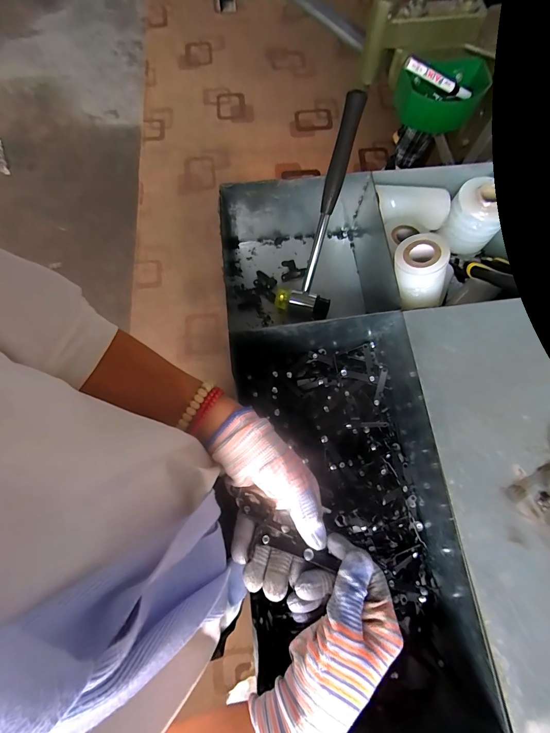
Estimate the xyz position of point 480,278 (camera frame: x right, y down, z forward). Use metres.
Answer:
(0.270, -0.115, 0.449)

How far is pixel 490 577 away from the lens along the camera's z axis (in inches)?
12.33

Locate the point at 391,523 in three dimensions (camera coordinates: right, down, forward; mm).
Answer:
(136, 184, 400)

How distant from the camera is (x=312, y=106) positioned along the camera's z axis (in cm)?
158.7

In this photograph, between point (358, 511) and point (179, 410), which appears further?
point (358, 511)

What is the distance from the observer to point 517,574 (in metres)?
0.315

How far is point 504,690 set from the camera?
0.288m

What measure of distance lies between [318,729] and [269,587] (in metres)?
0.081

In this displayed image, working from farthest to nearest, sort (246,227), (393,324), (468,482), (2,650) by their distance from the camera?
(246,227) > (393,324) > (468,482) > (2,650)

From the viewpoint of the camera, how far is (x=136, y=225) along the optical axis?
5.128ft

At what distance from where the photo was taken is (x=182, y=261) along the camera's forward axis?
146.7cm

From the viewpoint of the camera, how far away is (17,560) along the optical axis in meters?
0.135

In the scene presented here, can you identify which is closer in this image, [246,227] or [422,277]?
[422,277]

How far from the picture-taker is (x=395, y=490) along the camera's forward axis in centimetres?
40.9

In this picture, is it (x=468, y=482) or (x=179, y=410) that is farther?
(x=468, y=482)

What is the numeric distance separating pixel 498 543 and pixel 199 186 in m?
1.643

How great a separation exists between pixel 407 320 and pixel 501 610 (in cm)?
28.2

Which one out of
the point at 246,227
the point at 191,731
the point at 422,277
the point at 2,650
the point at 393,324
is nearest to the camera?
the point at 2,650

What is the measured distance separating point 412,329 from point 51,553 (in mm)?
353

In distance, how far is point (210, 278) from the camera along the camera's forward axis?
1.442 meters

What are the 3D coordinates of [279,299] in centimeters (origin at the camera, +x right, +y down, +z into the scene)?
(0.6, -9.8, 49.8)

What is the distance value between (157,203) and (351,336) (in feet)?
4.769

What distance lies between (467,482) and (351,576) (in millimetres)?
160
